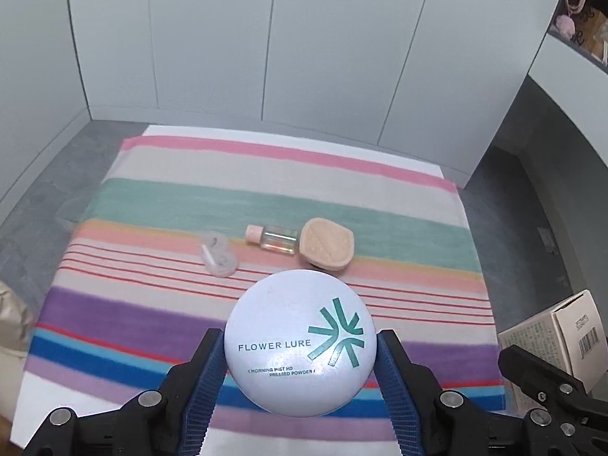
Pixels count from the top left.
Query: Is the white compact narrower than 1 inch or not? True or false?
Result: false
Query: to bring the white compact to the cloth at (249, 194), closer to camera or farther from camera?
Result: farther
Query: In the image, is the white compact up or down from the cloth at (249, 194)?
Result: down
